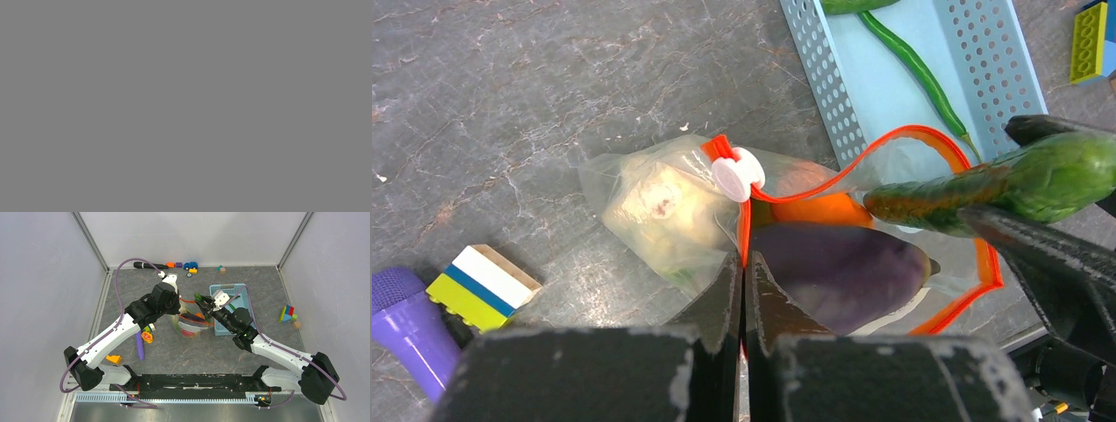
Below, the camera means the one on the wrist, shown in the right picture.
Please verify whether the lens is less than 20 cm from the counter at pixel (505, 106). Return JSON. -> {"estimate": false}
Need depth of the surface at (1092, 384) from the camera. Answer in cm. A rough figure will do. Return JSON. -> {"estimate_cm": 40}
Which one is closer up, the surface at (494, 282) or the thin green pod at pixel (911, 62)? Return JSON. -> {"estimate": "surface at (494, 282)"}
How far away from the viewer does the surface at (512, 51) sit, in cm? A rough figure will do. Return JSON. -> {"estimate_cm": 35}
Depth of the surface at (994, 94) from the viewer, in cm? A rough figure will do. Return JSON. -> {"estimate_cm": 43}
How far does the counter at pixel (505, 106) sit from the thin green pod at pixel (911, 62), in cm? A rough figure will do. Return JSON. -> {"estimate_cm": 43}
